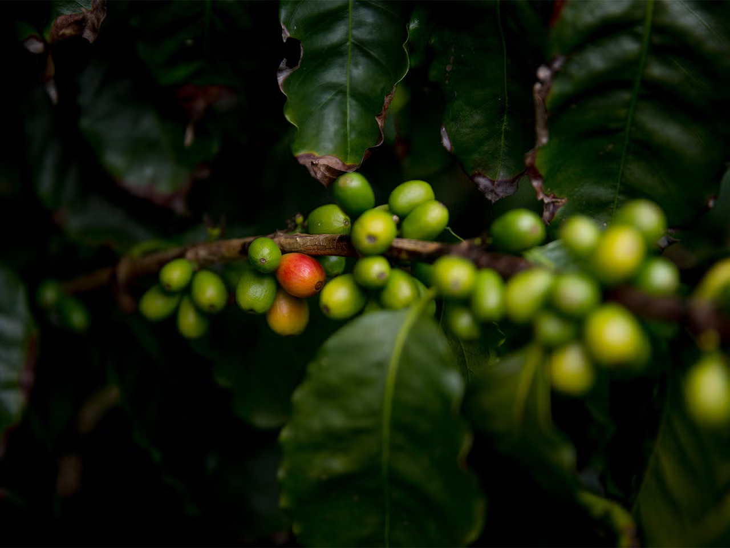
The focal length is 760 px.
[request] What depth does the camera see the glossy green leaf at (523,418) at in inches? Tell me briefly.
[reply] The depth is 7.7 inches.
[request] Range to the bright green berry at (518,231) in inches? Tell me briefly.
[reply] It's roughly 8.0 inches from the lens.
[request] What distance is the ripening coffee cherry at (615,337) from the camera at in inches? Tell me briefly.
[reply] Depth: 6.7 inches.
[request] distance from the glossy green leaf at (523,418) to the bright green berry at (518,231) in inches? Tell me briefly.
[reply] The distance is about 1.9 inches.
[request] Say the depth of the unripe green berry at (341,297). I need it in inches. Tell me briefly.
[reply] About 8.6 inches.
